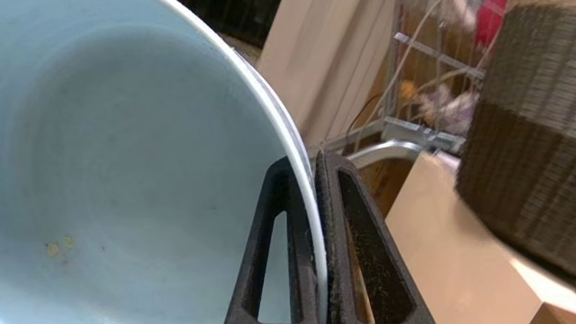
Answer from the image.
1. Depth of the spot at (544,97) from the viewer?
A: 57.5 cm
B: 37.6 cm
A
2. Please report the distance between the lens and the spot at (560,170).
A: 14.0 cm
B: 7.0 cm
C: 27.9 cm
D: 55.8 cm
D
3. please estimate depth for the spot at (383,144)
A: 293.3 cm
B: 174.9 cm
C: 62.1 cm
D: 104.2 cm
D
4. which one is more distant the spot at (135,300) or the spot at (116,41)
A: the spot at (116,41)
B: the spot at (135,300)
B
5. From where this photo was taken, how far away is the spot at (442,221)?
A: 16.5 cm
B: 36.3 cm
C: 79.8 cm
C
